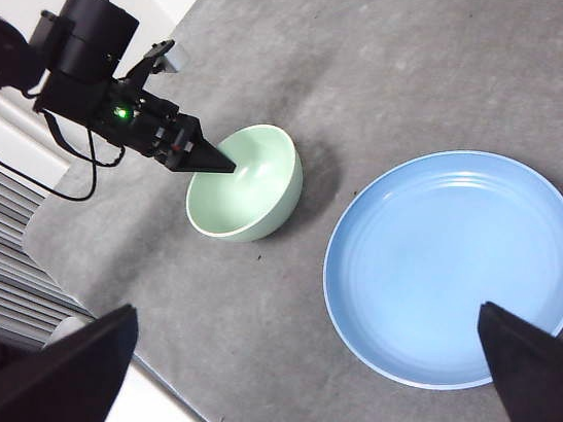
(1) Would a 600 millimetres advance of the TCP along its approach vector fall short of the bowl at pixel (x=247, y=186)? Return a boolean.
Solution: False
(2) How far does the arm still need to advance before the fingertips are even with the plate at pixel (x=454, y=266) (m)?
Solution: 0.227 metres.
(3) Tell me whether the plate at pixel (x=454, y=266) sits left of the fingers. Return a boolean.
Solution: False
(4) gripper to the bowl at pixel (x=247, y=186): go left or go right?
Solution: Left.
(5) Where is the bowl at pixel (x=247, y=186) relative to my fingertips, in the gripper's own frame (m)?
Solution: Left: 0.069 metres, down: 0.100 metres and forward: 0.402 metres.
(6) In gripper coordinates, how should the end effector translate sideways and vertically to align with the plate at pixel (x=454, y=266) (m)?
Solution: Right: 0.118 metres and down: 0.108 metres.
